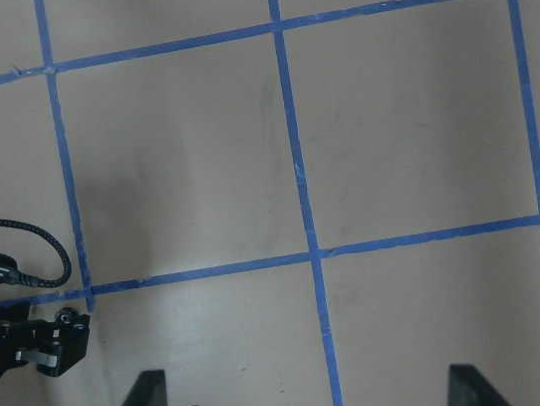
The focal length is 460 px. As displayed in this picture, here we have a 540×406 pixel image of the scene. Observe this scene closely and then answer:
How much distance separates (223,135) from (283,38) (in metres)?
0.12

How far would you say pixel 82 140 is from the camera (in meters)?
0.49

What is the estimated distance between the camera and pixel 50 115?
49.1 cm

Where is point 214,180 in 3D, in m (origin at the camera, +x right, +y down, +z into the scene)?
(-0.058, -0.024, 0.487)

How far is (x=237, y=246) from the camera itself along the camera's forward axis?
0.49m

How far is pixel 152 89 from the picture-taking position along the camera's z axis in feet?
1.59

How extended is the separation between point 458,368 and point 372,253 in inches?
13.72

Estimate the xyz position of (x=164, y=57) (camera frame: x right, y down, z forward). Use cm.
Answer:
(-10.9, -15.1, 48.3)

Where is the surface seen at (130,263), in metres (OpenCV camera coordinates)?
(-0.150, 0.065, 0.495)

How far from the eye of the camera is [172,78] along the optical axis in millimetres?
484

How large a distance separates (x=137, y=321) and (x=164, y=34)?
304 millimetres

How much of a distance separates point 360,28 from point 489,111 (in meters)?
0.16

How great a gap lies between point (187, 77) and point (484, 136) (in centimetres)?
31.0

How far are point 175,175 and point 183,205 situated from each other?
34 millimetres

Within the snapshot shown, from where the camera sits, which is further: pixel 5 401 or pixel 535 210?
pixel 5 401

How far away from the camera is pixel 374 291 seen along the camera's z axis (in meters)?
0.48

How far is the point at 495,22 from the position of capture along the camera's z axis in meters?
0.47

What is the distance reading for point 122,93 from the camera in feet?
1.60

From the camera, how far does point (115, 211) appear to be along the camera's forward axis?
1.619 ft
